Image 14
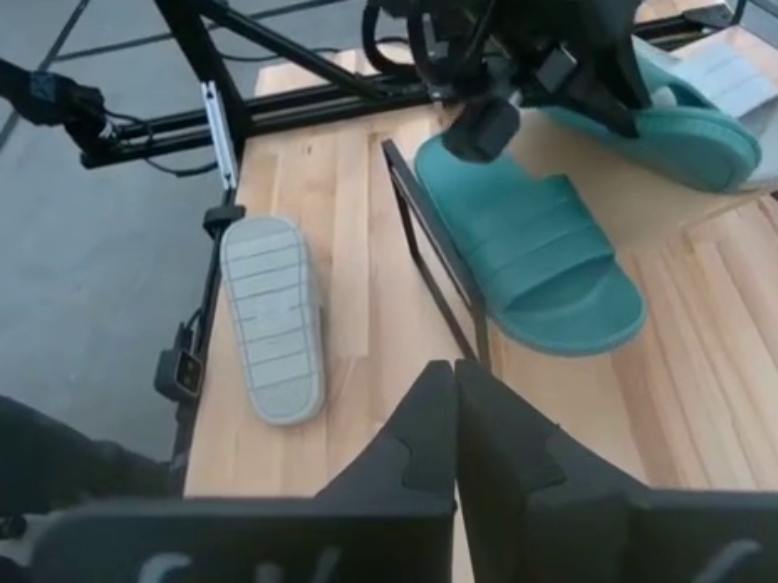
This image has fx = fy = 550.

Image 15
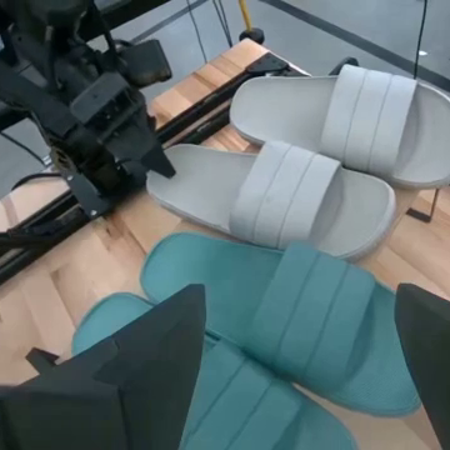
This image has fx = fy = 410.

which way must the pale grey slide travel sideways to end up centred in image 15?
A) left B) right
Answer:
A)
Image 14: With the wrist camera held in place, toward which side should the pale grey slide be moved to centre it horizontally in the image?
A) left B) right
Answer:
B)
